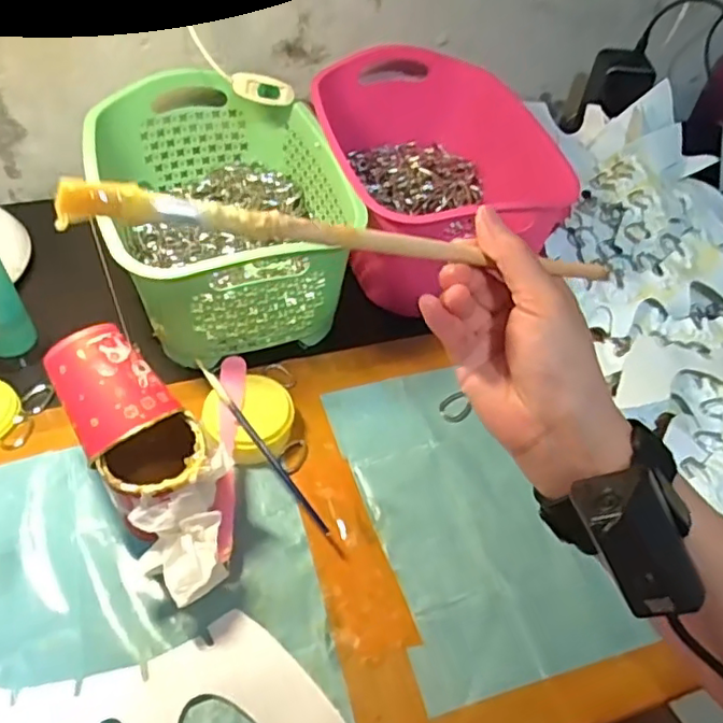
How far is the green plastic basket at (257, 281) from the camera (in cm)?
56.8
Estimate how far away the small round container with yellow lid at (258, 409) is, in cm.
50.2
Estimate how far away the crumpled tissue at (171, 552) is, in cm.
40.9
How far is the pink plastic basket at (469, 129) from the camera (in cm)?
66.1
